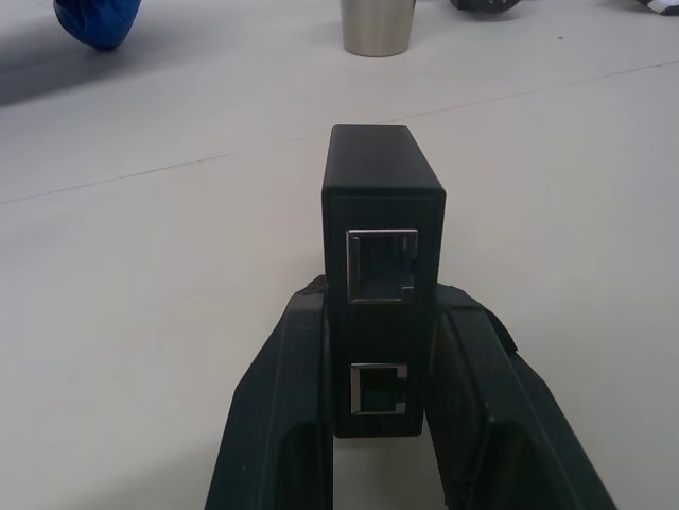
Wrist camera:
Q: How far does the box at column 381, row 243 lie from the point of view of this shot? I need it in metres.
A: about 0.072 metres
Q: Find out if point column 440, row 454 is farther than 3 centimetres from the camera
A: yes
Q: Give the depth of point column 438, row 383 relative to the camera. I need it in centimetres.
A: about 7.6 centimetres
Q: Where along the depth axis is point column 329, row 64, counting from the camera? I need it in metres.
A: about 0.288 metres
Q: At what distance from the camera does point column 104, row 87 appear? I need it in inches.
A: about 11.0 inches
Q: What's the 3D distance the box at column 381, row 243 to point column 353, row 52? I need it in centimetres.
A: about 27.0 centimetres
